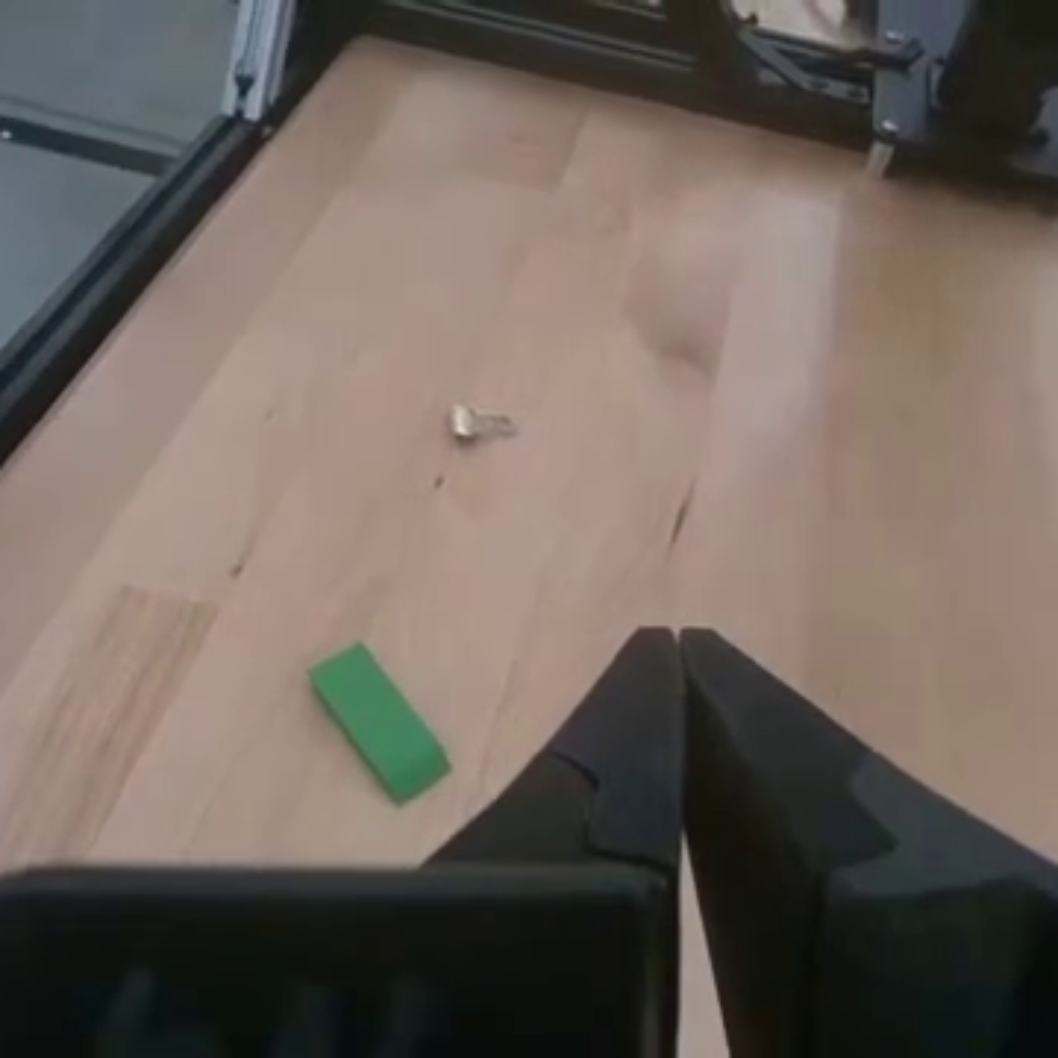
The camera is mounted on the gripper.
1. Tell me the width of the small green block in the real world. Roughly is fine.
Around 2 cm, I'd say.
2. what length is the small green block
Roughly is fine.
5 cm.
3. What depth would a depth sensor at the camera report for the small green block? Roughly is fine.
The depth is 28 cm.
